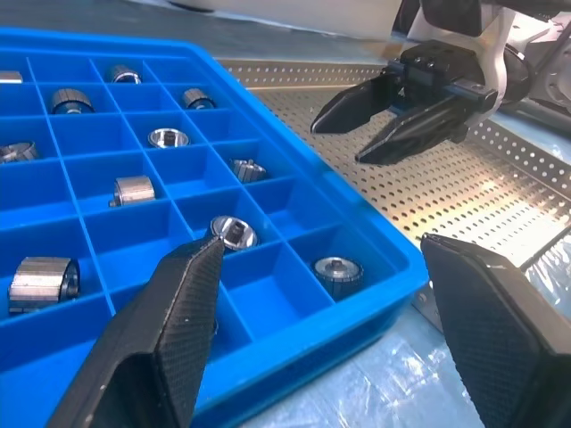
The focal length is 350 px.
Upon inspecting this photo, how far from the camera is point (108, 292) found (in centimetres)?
15.6

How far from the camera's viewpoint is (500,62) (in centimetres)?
21.5

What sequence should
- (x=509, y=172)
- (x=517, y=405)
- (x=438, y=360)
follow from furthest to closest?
(x=509, y=172) > (x=438, y=360) > (x=517, y=405)

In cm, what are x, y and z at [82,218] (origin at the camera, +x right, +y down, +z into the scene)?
(-11.0, 0.1, 18.7)

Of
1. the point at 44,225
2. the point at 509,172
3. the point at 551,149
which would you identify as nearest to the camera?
the point at 44,225

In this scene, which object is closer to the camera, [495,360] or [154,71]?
[495,360]

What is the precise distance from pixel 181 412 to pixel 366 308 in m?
0.124

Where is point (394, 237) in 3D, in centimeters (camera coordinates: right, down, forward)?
(6.8, 1.3, 22.0)

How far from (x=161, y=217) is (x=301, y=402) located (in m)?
0.135

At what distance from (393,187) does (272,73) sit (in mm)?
252

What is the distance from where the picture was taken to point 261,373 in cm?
13.5

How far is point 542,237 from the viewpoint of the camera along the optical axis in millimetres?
383

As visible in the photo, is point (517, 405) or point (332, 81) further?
point (332, 81)

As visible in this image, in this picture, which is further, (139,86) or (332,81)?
(332,81)

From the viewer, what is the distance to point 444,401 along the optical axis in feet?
0.654

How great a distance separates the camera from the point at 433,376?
21.0cm

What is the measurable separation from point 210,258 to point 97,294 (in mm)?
94

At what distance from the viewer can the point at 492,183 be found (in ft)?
1.506

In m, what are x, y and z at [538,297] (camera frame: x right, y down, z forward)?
(0.049, 0.016, 0.067)

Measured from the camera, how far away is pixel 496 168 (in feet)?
1.649

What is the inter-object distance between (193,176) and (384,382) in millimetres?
201

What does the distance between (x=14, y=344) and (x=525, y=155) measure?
2.045 ft

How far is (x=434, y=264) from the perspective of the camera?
0.097m
